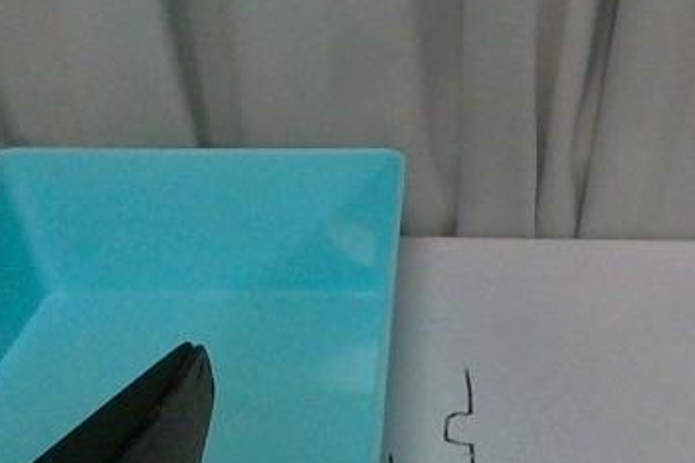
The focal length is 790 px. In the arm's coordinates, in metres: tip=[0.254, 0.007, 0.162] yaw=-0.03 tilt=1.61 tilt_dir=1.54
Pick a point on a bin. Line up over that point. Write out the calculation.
Bin: pixel (111, 313)
Going straight down, the gripper lands: below the picture
Error right in the picture ≈ -0.210 m
Error up in the picture ≈ 0.315 m
Picture right, in the arm's axes = (cos(yaw), sin(yaw)) = (cos(-0.03), sin(-0.03)) = (1.000, -0.030)
Picture up, in the arm's axes = (-sin(yaw), cos(yaw)) = (0.030, 1.000)
Move = error right * picture right + error up * picture up = -0.210 * (1.000, -0.030) + 0.315 * (0.030, 1.000) = (-0.201, 0.321) m
New position = tip + move = (0.254, 0.007) + (-0.201, 0.321) = (0.053, 0.328) m
Distance to move = sqrt((-0.201)^2 + 0.321^2) = 0.379 m
Lined up already (within 0.02 m)? 0.379 >= 0.02, so no
